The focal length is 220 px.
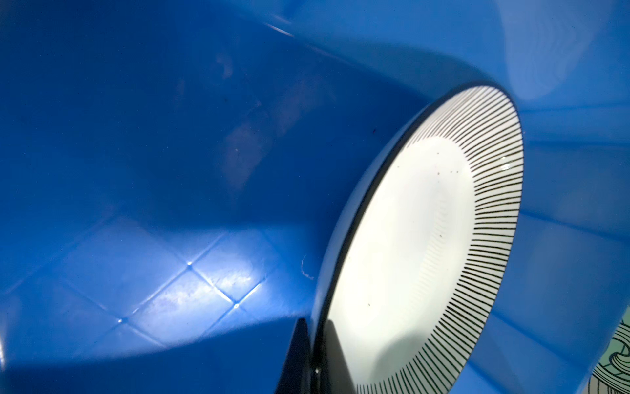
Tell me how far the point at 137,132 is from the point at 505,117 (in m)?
0.183

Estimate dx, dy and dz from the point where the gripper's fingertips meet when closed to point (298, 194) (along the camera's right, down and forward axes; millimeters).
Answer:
(-6, -55, 30)

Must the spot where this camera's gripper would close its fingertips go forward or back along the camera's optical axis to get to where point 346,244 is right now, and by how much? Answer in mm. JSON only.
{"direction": "back", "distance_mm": 19}

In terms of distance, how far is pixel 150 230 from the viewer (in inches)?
3.88

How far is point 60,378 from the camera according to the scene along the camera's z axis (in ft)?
0.323

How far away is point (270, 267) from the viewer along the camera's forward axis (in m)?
0.130

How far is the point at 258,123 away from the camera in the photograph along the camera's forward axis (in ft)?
0.345

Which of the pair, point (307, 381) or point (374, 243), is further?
point (374, 243)

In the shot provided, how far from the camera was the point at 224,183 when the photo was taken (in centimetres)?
10.6

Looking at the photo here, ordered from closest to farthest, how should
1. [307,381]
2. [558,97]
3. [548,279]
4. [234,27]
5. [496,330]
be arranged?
[307,381], [234,27], [558,97], [548,279], [496,330]

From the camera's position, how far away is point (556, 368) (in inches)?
6.93

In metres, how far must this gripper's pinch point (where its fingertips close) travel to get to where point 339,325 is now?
0.041

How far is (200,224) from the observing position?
0.351 feet

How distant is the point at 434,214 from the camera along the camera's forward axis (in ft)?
0.511

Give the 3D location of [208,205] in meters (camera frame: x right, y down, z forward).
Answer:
(-0.049, 0.002, 0.106)

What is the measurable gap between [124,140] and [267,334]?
12.4 cm

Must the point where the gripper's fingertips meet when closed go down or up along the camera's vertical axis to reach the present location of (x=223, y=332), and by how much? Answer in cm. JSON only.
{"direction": "down", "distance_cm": 2.0}

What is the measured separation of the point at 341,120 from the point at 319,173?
29 millimetres

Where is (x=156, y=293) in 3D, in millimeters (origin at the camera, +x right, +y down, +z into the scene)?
(-74, 41, 107)

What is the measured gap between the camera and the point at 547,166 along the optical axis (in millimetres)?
187

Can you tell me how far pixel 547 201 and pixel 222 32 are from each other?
0.263m

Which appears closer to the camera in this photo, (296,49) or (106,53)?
(106,53)

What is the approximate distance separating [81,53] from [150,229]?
6.4 cm

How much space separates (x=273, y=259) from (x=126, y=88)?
0.098 meters

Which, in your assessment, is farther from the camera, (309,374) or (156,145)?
(156,145)

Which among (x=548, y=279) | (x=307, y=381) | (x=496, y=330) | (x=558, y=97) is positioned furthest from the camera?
(x=496, y=330)

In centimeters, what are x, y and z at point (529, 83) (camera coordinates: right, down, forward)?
(10.5, -5.3, 10.6)
